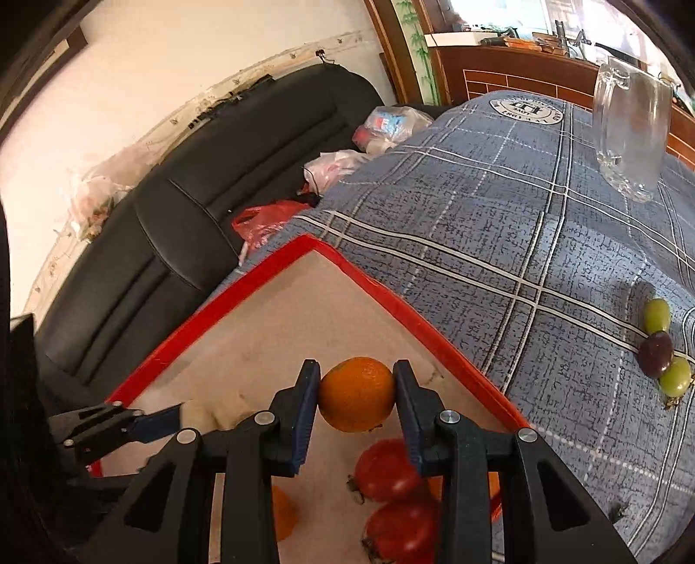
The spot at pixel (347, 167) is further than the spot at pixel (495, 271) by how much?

Approx. 49.7cm

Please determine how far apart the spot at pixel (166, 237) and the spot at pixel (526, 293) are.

Approx. 87.3cm

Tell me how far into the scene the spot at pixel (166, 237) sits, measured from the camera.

Approx. 65.4cm

